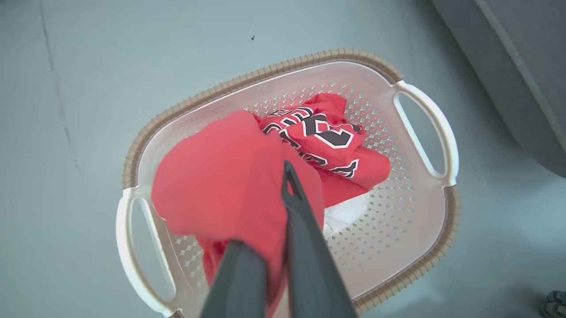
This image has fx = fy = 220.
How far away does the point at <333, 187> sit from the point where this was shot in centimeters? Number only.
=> 27.2
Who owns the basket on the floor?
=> Can't tell from the photo
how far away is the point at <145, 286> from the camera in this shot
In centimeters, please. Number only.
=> 15.7
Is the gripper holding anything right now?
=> Yes, it is holding a piece of red fabric.
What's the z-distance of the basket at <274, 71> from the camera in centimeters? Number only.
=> 21.2
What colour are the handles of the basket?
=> White
